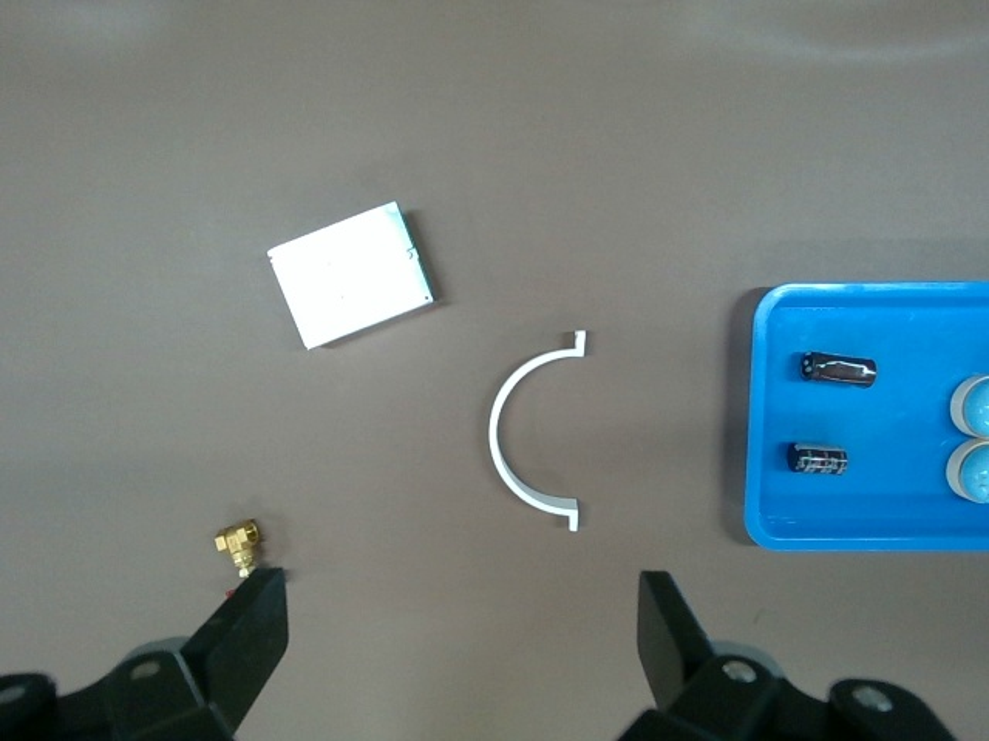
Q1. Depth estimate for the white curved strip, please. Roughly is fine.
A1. 24 inches

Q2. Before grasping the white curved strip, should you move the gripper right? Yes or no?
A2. Yes

